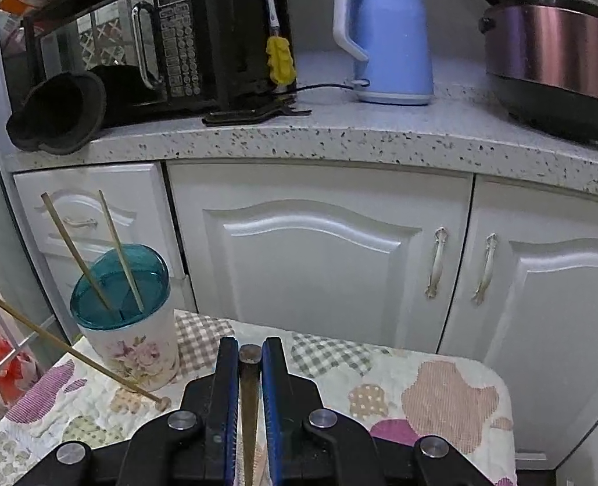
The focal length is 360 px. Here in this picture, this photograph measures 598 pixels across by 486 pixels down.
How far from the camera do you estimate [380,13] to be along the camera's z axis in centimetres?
51.4

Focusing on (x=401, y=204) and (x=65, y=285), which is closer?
(x=401, y=204)

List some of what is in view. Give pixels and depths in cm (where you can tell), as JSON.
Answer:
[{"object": "white floral cup", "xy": [131, 340], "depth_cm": 32.5}, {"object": "stick", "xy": [77, 353]}, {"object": "dark-ended chopstick", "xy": [248, 427]}, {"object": "patchwork tablecloth", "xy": [441, 397], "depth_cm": 35.7}]

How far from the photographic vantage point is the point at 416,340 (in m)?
0.535

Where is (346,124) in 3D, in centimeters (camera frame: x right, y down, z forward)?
(6.0, -14.1, 41.2)

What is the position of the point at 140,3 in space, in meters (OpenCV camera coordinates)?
(-0.247, -0.414, 0.465)

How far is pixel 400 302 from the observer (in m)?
0.510

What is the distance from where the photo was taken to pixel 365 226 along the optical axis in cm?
47.2

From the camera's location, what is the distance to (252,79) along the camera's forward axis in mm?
613

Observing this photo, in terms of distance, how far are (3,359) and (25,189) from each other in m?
0.451

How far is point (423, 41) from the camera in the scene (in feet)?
1.771

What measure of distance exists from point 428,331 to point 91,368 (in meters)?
0.491

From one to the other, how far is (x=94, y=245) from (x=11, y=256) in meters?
0.312

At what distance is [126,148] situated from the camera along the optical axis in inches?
19.47

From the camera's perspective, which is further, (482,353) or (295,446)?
(482,353)

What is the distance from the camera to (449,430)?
319mm

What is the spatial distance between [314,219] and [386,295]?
0.502 feet
